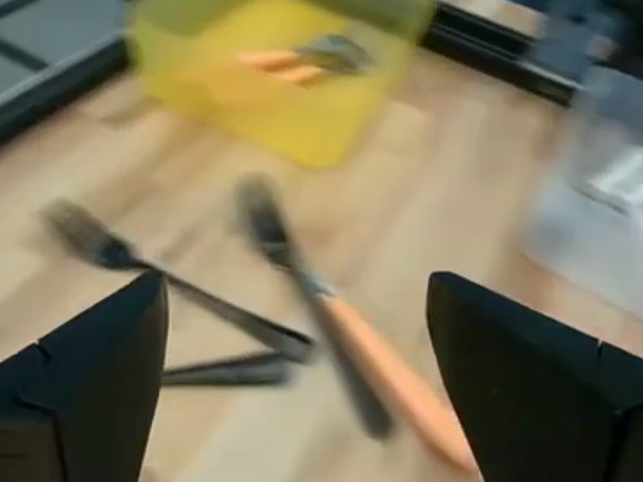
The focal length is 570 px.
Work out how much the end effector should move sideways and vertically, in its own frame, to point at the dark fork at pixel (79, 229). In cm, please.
Left 11.3 centimetres, down 7.9 centimetres.

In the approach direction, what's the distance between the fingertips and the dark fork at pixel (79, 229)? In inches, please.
8.7 inches.

